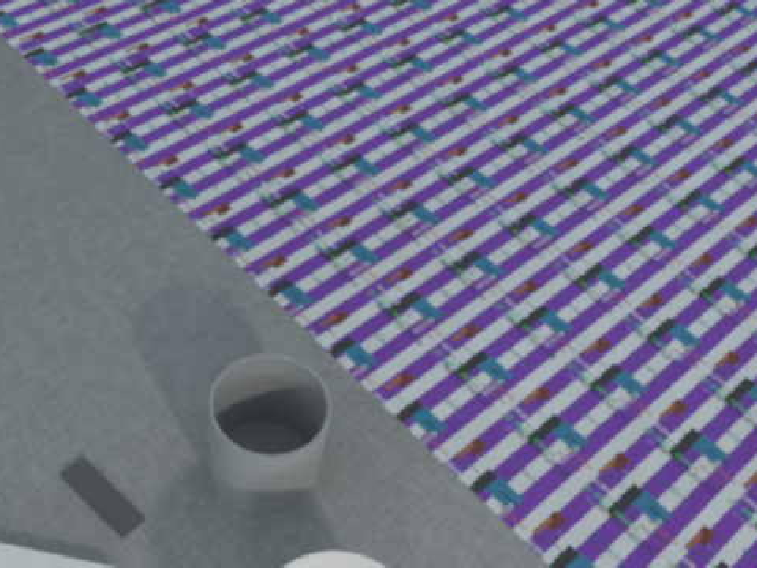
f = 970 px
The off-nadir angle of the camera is 40 degrees.
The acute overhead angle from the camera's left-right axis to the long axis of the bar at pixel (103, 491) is 40 degrees.
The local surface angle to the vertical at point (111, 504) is 90 degrees.
